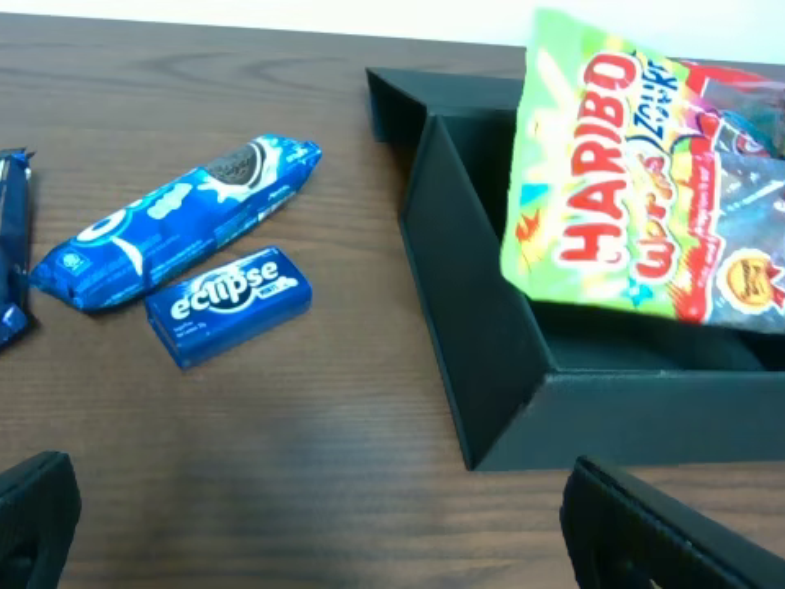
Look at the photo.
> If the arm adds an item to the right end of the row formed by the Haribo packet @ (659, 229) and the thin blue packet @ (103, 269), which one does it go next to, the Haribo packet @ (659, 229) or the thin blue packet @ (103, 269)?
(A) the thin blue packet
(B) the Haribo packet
B
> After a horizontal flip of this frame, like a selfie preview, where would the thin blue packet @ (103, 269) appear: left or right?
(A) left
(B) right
B
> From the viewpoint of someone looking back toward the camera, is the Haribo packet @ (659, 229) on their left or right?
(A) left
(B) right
A
